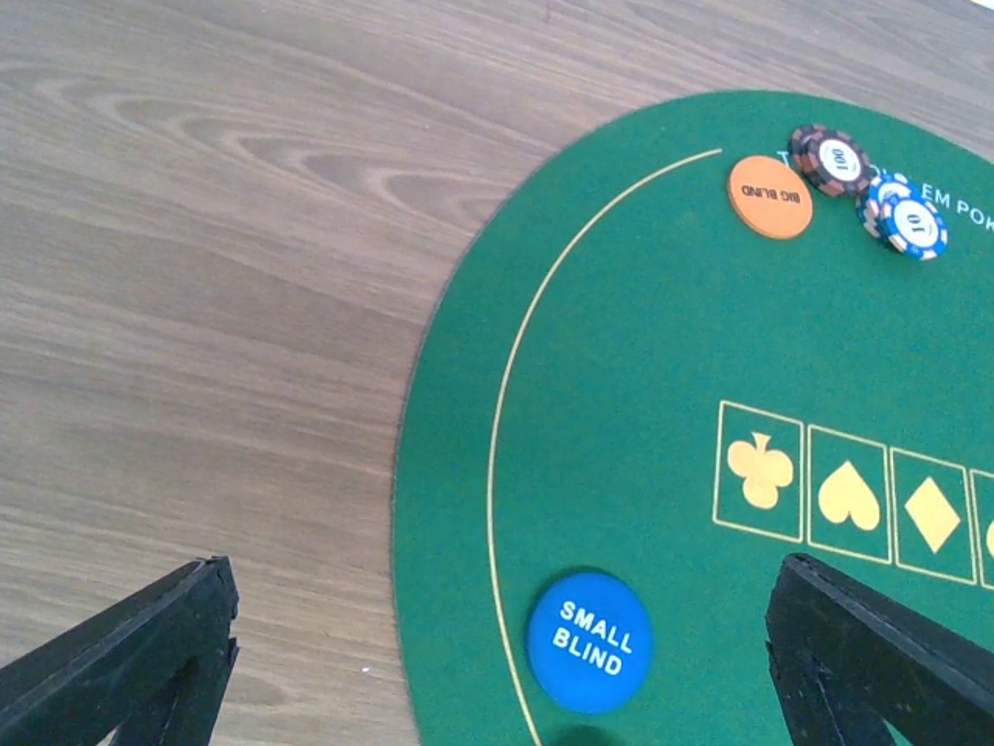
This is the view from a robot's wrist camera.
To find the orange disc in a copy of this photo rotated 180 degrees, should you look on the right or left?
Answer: Left.
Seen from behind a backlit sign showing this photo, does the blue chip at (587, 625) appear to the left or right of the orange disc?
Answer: Right.
